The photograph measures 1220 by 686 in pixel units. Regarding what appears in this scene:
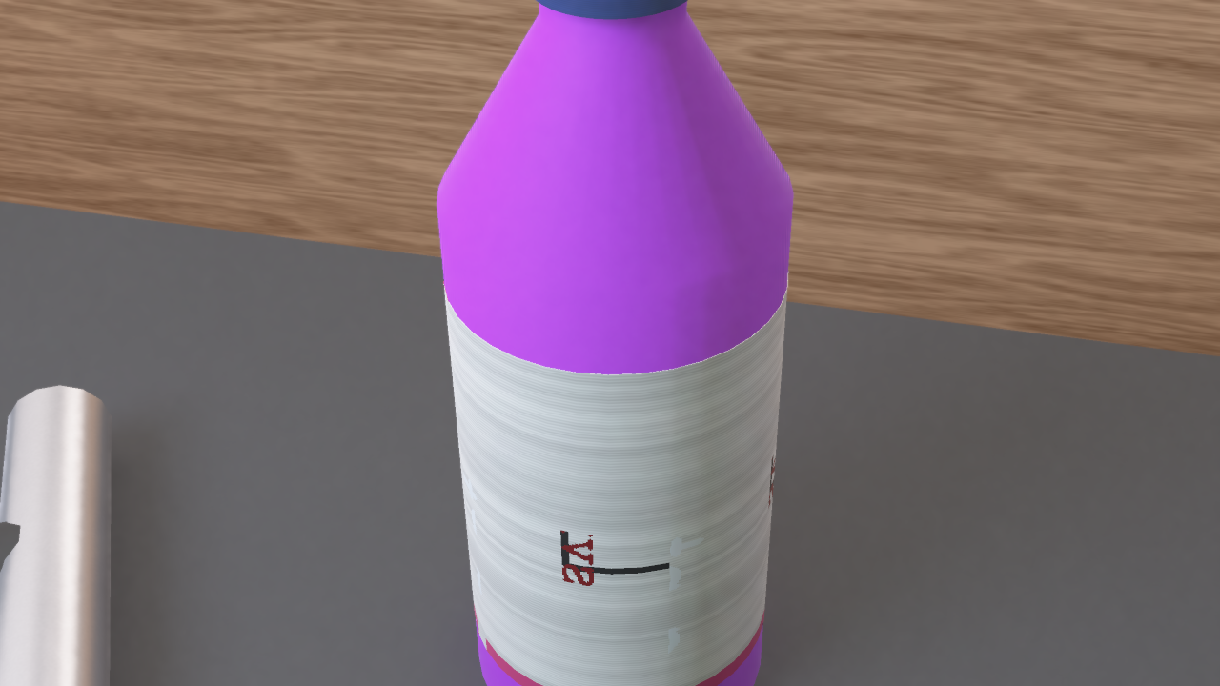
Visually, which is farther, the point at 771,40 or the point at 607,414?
the point at 771,40

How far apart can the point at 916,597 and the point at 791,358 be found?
10.0 cm

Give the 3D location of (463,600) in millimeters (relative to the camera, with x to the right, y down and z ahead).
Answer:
(-36, 64, 380)

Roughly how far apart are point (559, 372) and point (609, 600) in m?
0.06

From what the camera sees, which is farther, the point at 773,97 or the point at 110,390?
the point at 773,97

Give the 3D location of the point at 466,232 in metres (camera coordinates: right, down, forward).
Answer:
(-0.026, -0.020, 0.277)

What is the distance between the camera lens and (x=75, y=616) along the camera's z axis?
34.5 centimetres

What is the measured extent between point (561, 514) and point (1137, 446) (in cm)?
19.9

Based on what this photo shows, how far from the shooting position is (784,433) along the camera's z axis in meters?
0.43

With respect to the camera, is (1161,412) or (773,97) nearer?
(1161,412)

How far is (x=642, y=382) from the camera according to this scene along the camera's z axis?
0.911 feet

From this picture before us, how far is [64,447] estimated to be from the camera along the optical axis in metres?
0.39

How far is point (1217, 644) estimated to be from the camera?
36.6 cm

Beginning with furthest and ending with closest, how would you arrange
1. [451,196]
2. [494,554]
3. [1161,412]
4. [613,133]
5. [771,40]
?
[771,40] > [1161,412] > [494,554] > [451,196] > [613,133]

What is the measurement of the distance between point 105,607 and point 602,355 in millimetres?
156

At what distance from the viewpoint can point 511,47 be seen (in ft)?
2.63

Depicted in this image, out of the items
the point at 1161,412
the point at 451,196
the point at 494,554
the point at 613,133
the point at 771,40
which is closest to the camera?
the point at 613,133

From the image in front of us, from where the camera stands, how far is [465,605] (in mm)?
379

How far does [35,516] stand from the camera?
36.8cm

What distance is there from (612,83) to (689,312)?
0.04 metres

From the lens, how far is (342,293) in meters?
0.49

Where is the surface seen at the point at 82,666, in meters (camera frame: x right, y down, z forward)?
(-0.116, 0.071, 0.335)

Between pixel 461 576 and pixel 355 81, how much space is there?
50.4 centimetres
